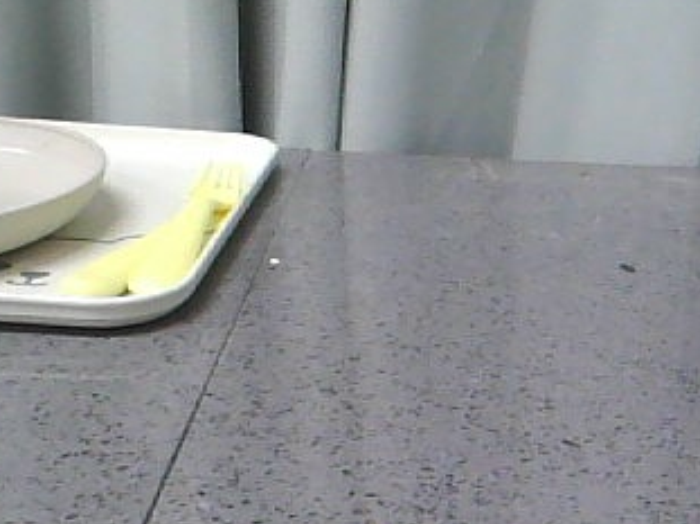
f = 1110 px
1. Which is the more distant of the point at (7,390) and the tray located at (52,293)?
the tray located at (52,293)
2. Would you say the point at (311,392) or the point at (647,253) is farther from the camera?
the point at (647,253)
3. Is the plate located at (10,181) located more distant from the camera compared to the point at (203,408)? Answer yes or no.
yes
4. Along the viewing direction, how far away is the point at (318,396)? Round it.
0.38 m
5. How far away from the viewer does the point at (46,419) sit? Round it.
0.37 m
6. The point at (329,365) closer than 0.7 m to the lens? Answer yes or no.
yes
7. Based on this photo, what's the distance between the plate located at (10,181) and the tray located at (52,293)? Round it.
0.15 m
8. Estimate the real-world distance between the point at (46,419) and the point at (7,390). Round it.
0.03 m
